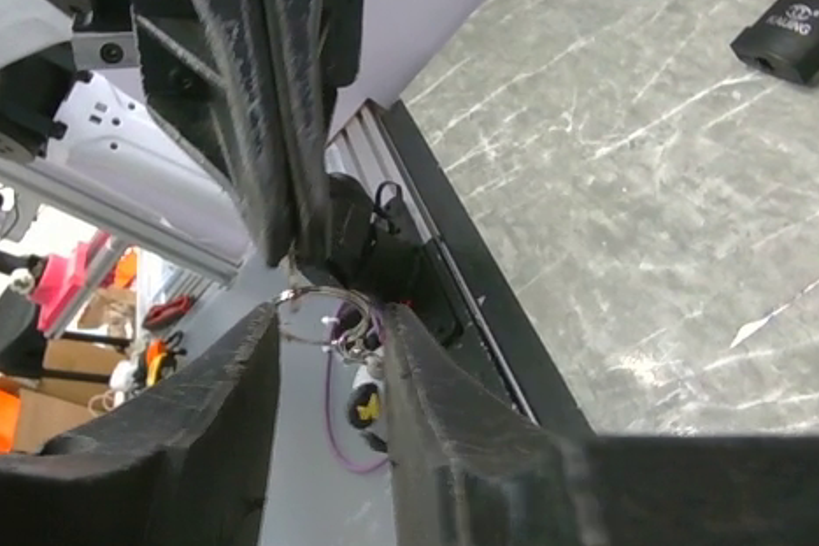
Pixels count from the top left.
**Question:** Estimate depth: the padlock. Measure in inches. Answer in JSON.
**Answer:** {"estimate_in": 17.2}

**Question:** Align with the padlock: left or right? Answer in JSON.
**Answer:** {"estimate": "right"}

